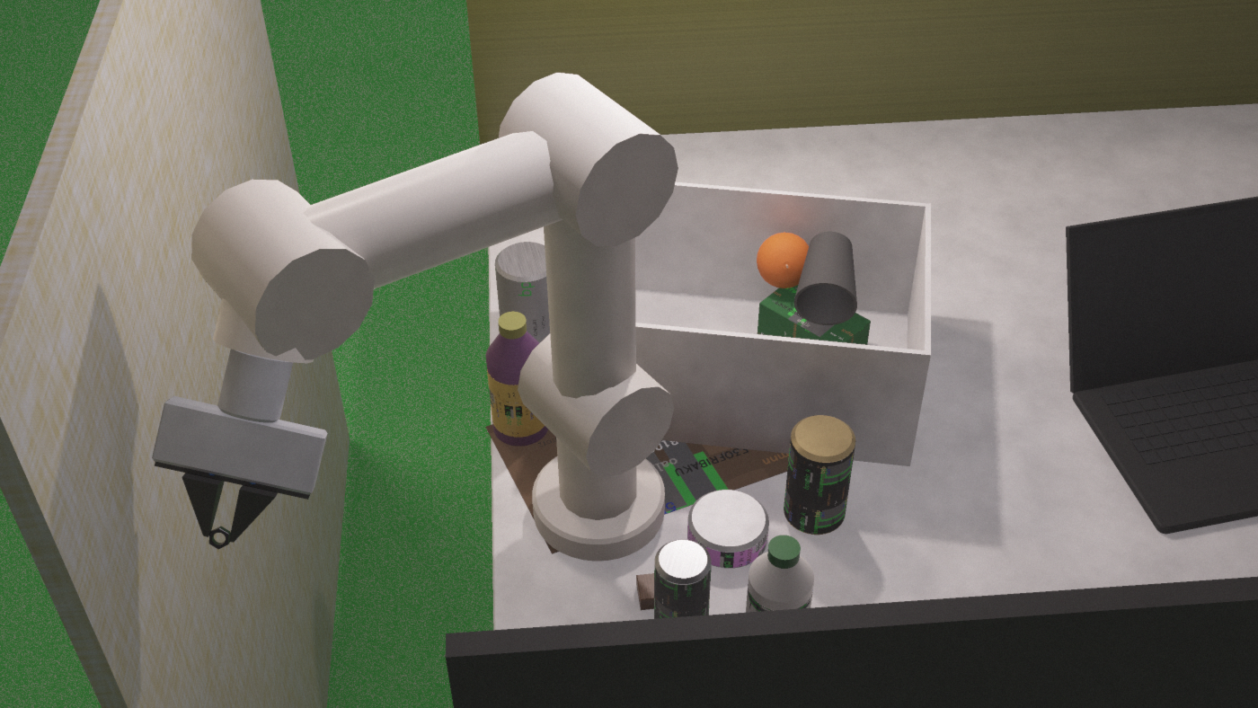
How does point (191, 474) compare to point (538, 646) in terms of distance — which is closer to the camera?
point (538, 646)

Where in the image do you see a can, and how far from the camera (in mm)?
(524, 286), 1679 mm

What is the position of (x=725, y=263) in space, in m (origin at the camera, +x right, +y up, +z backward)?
(0.119, 0.111, -1.772)

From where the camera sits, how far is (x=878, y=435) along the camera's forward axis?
5.168ft

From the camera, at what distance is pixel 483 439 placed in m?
2.474

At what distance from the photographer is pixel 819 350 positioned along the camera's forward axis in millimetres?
1504

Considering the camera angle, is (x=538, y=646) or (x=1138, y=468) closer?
(x=538, y=646)

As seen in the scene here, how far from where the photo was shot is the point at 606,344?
133.5 centimetres

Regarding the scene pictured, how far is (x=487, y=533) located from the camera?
232.2 cm

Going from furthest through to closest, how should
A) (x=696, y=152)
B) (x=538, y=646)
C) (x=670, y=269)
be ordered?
(x=696, y=152) > (x=670, y=269) > (x=538, y=646)

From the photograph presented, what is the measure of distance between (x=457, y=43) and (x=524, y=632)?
2613 millimetres

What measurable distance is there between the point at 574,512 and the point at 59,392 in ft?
1.974

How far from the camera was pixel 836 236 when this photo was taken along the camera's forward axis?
164.4 cm

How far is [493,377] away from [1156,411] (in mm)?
756

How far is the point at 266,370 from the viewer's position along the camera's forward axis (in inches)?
46.47

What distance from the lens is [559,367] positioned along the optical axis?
1372 millimetres

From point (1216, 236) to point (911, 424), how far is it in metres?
0.436

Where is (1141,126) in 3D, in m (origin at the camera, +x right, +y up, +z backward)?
(0.742, 0.330, -2.082)
